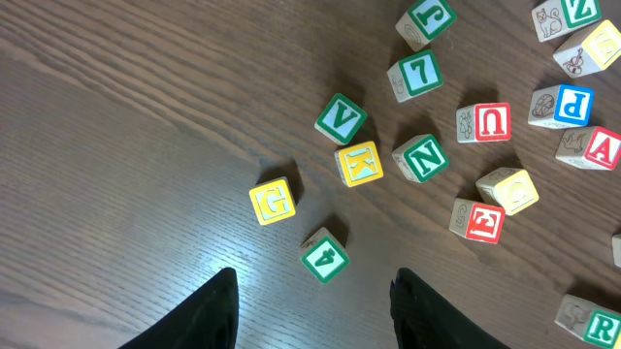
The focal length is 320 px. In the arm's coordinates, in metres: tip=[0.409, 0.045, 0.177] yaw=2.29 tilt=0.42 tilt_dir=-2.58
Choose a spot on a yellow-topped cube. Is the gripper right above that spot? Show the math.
Yellow-topped cube: at (270, 195)
Going straight down, the gripper lands at: (297, 209)
Gap right in the picture ≈ -0.021 m
Gap up in the picture ≈ 0.012 m
Picture right, in the arm's axes = (cos(yaw), sin(yaw)) = (cos(2.29), sin(2.29)) = (-0.659, 0.752)
Picture up, in the arm's axes = (-sin(yaw), cos(yaw)) = (-0.752, -0.659)
Move = gap right · picture right + gap up · picture up = -0.021 · (-0.659, 0.752) + 0.012 · (-0.752, -0.659) = (0.005, -0.024) m
New position = tip + move = (0.409, 0.045) + (0.005, -0.024) = (0.414, 0.021) m
Length of the move = √(0.005² + (-0.024)²) = 0.025 m
Lined up (within 0.02 m)? 0.025 ≥ 0.02, so no
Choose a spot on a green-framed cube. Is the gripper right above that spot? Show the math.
Green-framed cube: at (342, 119)
Going straight down, the gripper lands at: (297, 209)
Gap right in the picture ≈ 0.034 m
Gap up in the picture ≈ 0.071 m
Picture right, in the arm's axes = (cos(yaw), sin(yaw)) = (cos(2.29), sin(2.29)) = (-0.659, 0.752)
Picture up, in the arm's axes = (-sin(yaw), cos(yaw)) = (-0.752, -0.659)
Move = gap right · picture right + gap up · picture up = 0.034 · (-0.659, 0.752) + 0.071 · (-0.752, -0.659) = (-0.076, -0.021) m
New position = tip + move = (0.409, 0.045) + (-0.076, -0.021) = (0.333, 0.024) m
Length of the move = √((-0.076)² + (-0.021)²) = 0.079 m
Lined up (within 0.02 m)? 0.079 ≥ 0.02, so no
